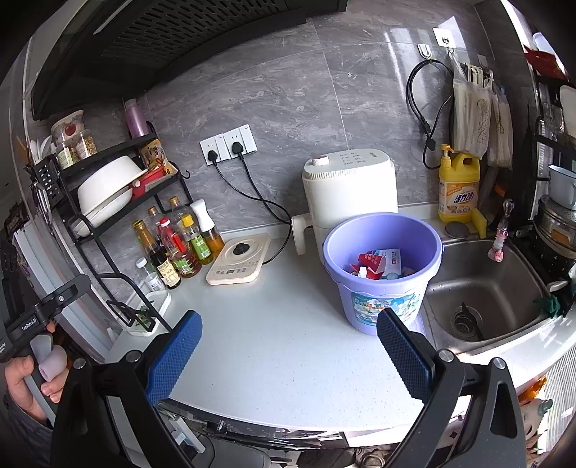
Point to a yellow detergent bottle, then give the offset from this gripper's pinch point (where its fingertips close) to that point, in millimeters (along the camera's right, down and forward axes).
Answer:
(459, 187), offset (493, -207, 350)

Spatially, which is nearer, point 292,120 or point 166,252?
point 292,120

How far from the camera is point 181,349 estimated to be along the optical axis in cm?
8.2

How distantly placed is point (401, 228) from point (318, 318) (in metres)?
0.249

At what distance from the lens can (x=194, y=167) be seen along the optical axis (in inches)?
26.47

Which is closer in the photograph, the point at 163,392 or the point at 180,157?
the point at 163,392

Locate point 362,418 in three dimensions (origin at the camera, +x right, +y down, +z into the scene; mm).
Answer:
(114, 262, 249)

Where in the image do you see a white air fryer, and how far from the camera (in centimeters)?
(347, 194), 40.9 centimeters

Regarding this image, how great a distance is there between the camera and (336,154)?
20.39 inches

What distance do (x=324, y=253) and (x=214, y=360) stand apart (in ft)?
1.063

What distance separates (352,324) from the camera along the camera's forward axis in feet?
1.287

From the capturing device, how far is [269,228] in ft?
2.485

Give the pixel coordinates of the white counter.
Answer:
[281,346]

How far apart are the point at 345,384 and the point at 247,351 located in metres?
0.210

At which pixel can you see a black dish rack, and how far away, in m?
[127,211], 0.453 m

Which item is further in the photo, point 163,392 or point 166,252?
point 166,252

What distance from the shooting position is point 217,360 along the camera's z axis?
0.411 meters

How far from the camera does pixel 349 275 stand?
0.954ft

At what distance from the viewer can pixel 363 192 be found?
0.401 metres

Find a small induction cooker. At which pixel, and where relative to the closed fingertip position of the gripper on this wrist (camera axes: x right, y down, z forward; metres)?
[239,265], offset (-0.142, 0.017, 0.511)

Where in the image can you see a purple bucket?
[382,277]

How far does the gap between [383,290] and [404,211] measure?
1.575ft

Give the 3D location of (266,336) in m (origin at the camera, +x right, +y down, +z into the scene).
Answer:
(-0.045, 0.189, 0.438)
